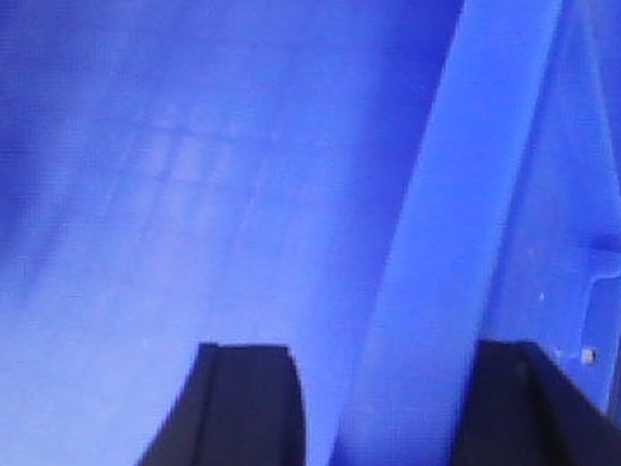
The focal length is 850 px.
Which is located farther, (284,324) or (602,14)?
(284,324)

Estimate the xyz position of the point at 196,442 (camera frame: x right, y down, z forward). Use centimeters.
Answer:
(-1.2, 2.2, 9.1)

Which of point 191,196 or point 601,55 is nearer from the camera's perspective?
point 601,55

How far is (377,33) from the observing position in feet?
1.057

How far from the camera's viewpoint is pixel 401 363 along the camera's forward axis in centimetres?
11.0

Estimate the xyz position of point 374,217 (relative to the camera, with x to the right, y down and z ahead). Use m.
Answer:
(0.022, -0.005, 0.293)

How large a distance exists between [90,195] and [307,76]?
0.099 meters

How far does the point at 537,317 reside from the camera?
0.552ft

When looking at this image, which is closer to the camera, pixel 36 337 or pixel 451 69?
pixel 451 69

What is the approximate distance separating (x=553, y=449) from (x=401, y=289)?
2.7 cm

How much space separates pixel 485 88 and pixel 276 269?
19.4cm

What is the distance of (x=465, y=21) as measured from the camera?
0.114 metres

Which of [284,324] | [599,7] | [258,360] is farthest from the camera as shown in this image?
[284,324]

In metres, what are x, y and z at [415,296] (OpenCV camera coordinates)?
(0.013, 0.008, 0.107)

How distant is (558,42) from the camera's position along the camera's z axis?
0.401ft

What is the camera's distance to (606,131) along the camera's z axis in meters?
0.199

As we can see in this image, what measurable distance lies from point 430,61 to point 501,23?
0.659 feet

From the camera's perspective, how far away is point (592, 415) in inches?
3.74

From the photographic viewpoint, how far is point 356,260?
28.8cm

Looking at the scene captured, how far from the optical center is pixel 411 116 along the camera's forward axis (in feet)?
0.997

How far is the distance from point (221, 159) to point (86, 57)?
0.297 ft

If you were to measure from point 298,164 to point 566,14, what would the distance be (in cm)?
19.2

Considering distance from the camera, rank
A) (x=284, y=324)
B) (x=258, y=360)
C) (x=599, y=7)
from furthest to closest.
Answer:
(x=284, y=324), (x=599, y=7), (x=258, y=360)
